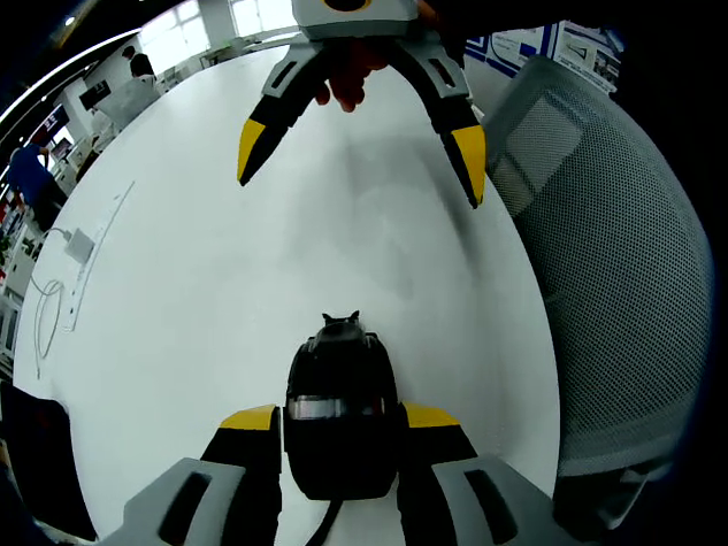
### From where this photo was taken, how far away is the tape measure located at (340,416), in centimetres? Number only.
6.9

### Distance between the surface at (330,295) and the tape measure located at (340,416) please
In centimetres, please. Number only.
12.1

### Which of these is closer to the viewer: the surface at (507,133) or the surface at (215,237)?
surface at (215,237)

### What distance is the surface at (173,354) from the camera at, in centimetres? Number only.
15.4

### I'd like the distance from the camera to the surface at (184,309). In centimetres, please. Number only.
17.5

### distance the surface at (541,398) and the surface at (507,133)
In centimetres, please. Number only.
32.5

